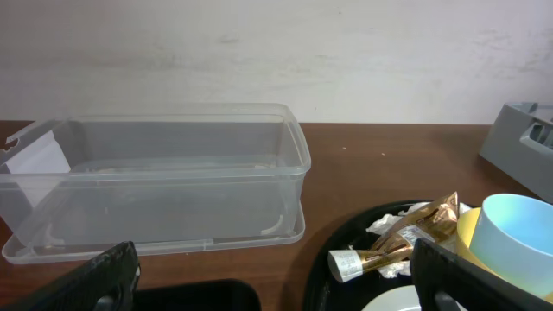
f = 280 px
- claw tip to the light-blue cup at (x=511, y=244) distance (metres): 0.230
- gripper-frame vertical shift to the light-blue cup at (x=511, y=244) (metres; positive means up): -0.089
